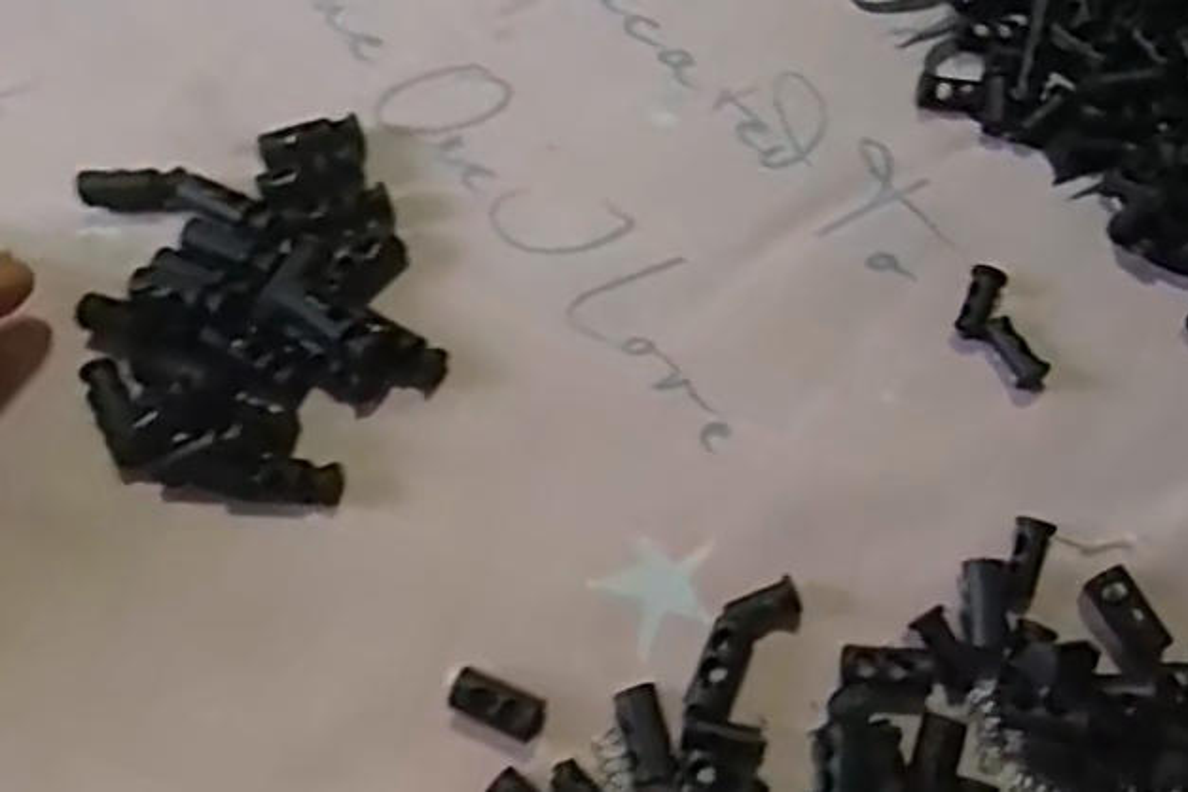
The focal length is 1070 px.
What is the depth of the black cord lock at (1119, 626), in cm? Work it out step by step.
Opposite edges: (1092, 577), (1155, 670)
True span ≈ 2.3 cm
Span in the image = √((1155 - 1092)² + (670 - 577)²) = 112 px
Distance from the camera = focal length · true span / span in the image = 1070 · 2.3 / 112 = 22.0 cm
